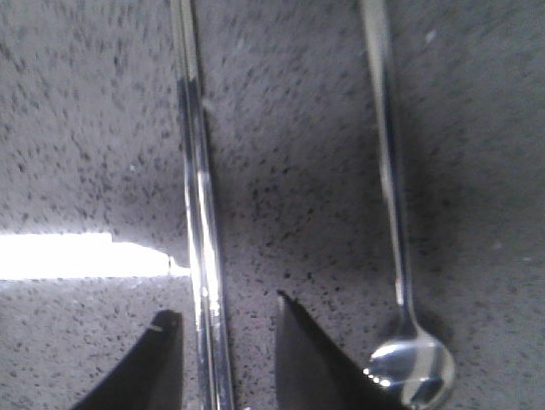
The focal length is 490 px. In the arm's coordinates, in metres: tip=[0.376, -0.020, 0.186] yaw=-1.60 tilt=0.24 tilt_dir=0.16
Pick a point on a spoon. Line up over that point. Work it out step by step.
Spoon: pixel (392, 201)
Spot straight below the gripper: (241, 266)
Gap right in the picture ~ 0.058 m
Gap up in the picture ~ 0.025 m
Picture right, in the arm's axes = (cos(yaw), sin(yaw)) = (cos(-1.60), sin(-1.60)) = (-0.029, -1.000)
Picture up, in the arm's axes = (-sin(yaw), cos(yaw)) = (1.000, -0.029)
Move = gap right * picture right + gap up * picture up = 0.058 * (-0.029, -1.000) + 0.025 * (1.000, -0.029) = (0.023, -0.059) m
Goal = tip + move = (0.376, -0.020) + (0.023, -0.059) = (0.399, -0.079) m
Distance to move = sqrt(0.023**2 + (-0.059)**2) = 0.063 m
Lined up to begin with (within 0.02 m)? 0.063 >= 0.02, so no
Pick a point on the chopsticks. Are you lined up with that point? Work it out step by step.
Chopsticks: pixel (202, 231)
Spot straight below the gripper: (241, 266)
Gap right in the picture ~ -0.015 m
Gap up in the picture ~ 0.015 m
Picture right, in the arm's axes = (cos(yaw), sin(yaw)) = (cos(-1.60), sin(-1.60)) = (-0.029, -1.000)
Picture up, in the arm's axes = (-sin(yaw), cos(yaw)) = (1.000, -0.029)
Move = gap right * picture right + gap up * picture up = -0.015 * (-0.029, -1.000) + 0.015 * (1.000, -0.029) = (0.015, 0.015) m
Goal = tip + move = (0.376, -0.020) + (0.015, 0.015) = (0.391, -0.005) m
Distance to move = sqrt(0.015**2 + 0.015**2) = 0.021 m
Lined up (within 0.02 m)? 0.021 >= 0.02, so no
